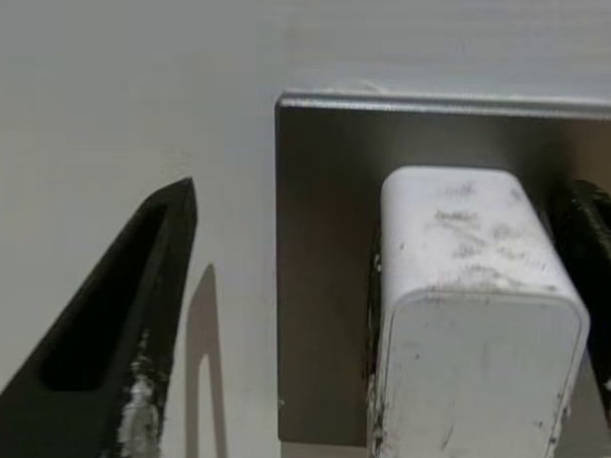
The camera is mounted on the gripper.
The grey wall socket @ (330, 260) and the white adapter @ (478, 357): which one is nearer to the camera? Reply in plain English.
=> Comparing how far the grey wall socket @ (330, 260) and the white adapter @ (478, 357) are from the camera, the nearer is the white adapter.
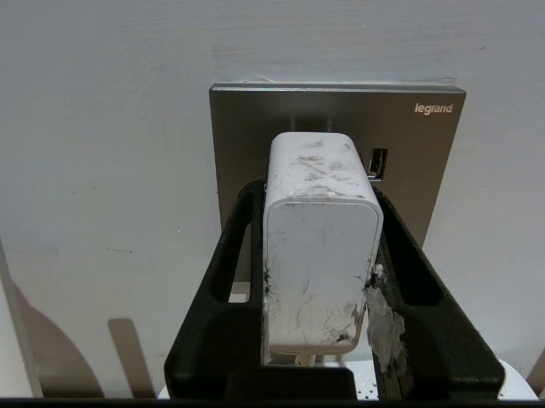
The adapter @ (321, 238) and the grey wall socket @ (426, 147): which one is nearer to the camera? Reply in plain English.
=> Comparing how far the adapter @ (321, 238) and the grey wall socket @ (426, 147) are from the camera, the nearer is the adapter.
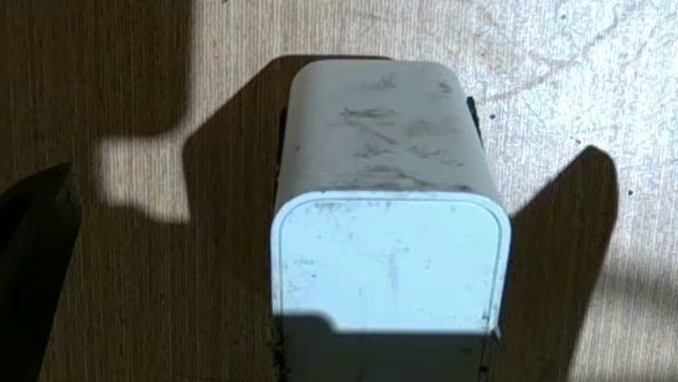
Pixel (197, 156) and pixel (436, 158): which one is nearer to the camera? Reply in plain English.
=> Comparing how far pixel (197, 156) and pixel (436, 158) are from the camera, the nearer is pixel (436, 158).
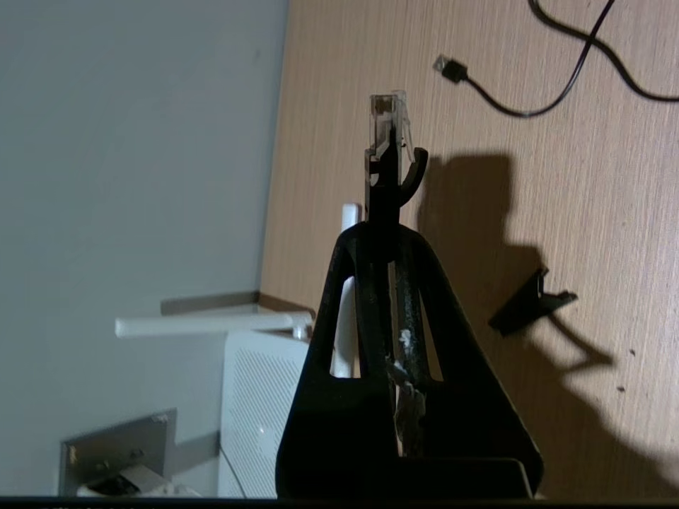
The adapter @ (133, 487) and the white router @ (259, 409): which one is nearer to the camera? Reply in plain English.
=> Comparing how far the adapter @ (133, 487) and the white router @ (259, 409) are from the camera, the nearer is the adapter.
